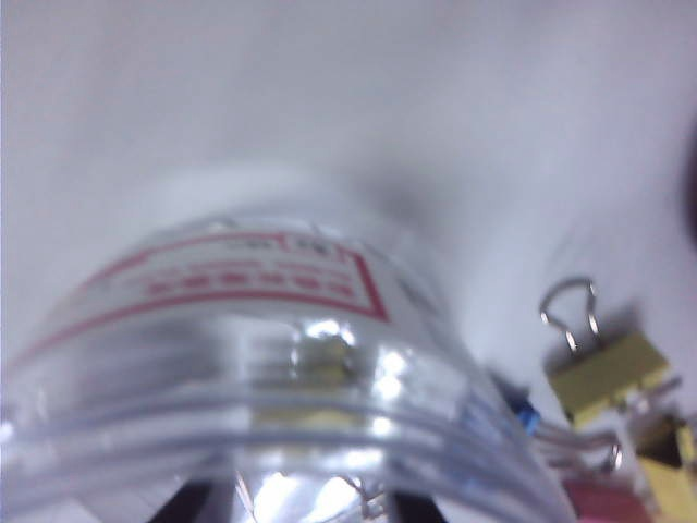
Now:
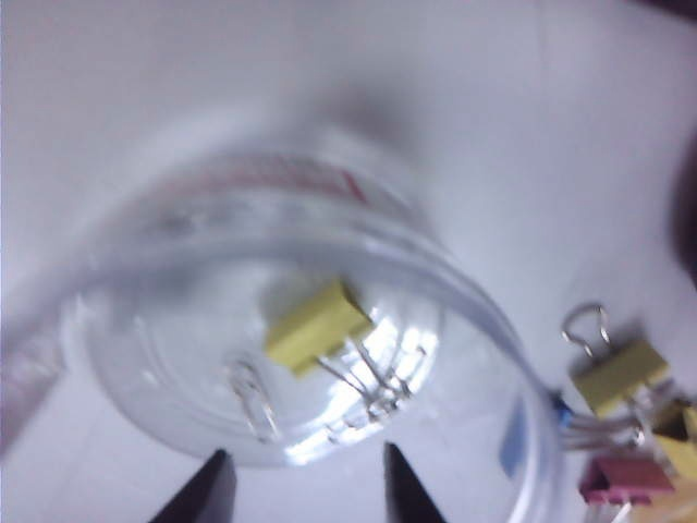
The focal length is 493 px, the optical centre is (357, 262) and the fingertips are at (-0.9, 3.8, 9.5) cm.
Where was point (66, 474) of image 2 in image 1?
out of view
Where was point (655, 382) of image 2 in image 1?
[649, 385]
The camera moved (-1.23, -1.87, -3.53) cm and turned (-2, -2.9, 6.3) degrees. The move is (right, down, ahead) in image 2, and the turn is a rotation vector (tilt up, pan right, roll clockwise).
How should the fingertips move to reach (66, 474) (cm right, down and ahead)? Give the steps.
Same point in image 1: out of view, so can't triangulate
Estimated depth ≈ 14.3 cm
Right of the camera = (x - centre x) × depth / focal length = (66 - 357) × 14.3 / 493 = -8.4 cm
Down from the camera = (y - centre y) × depth / focal length = (474 - 262) × 14.3 / 493 = 6.1 cm
Offset = (right, down, depth) - fingertips = (-8.4, 6.1, 14.3) - (-0.9, 3.8, 9.5) = (-7.5, 2.3, 4.8) cm
Between the fingers? no
